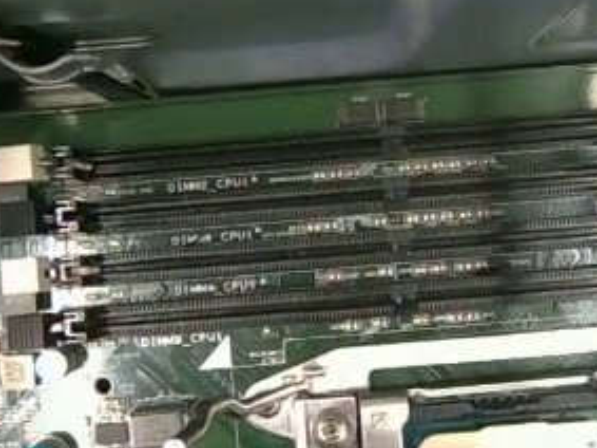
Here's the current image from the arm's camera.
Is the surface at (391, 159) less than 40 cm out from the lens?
yes

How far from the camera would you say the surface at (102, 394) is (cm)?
16.8 cm

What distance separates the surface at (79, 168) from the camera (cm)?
16.3 cm

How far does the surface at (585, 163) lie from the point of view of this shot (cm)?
16.9 cm

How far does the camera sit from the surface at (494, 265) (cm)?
16.9 cm

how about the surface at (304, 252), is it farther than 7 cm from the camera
yes

